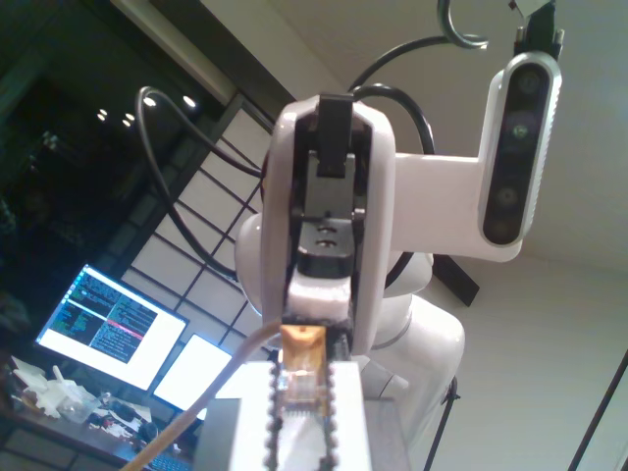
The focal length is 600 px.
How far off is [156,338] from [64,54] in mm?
2291

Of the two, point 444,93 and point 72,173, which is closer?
point 444,93

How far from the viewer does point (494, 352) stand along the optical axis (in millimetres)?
3773

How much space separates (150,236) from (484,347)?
220.1cm

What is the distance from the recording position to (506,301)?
3908 millimetres

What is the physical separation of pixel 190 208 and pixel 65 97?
97.8 centimetres

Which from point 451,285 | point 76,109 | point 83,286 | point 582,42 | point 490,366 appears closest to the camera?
point 83,286

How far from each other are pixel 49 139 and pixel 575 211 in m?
2.89

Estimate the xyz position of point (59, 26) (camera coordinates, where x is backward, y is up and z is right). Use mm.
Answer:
(-3233, 1146, -1370)

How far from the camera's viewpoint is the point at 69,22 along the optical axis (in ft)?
10.69

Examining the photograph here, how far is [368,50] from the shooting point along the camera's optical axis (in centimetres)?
314.7

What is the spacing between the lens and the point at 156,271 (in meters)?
3.68

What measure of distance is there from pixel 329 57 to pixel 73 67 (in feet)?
4.62

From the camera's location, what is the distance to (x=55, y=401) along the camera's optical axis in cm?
176.7

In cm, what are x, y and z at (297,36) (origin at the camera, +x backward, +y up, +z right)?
(-342.5, 115.7, -9.9)

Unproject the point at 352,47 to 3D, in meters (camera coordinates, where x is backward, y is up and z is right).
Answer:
(-3.197, 1.023, 0.200)

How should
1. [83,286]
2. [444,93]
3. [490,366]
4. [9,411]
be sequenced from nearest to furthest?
1. [83,286]
2. [9,411]
3. [444,93]
4. [490,366]

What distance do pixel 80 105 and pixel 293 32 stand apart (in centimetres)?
125.9

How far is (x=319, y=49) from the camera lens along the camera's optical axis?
11.015 ft

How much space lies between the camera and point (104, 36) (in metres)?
3.37

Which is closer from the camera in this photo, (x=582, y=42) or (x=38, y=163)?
(x=582, y=42)

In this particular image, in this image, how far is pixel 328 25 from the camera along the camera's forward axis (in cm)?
314.3

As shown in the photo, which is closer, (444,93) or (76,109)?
(444,93)
